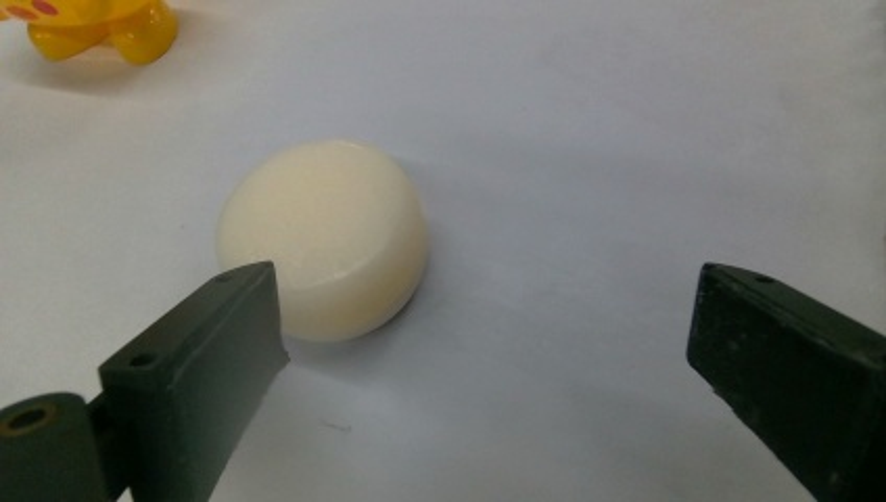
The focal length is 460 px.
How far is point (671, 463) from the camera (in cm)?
12.7
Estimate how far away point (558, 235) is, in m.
0.166
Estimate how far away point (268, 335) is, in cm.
9.0
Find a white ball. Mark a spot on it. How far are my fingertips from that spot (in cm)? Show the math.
Where the fingertips would meet: pixel (478, 277), depth ≈ 11.2 cm
White ball: pixel (320, 214), depth ≈ 13.9 cm
Ahead = object depth − fingertip depth = 13.9 − 11.2 = 2.7 cm
Right of the fingertips ≈ -4.6 cm
Down from the fingertips ≈ -1.8 cm
Total distance = √(ahead² + right² + down²) = √(2.7² + (-4.6)² + (-1.8)²) = 5.6 cm
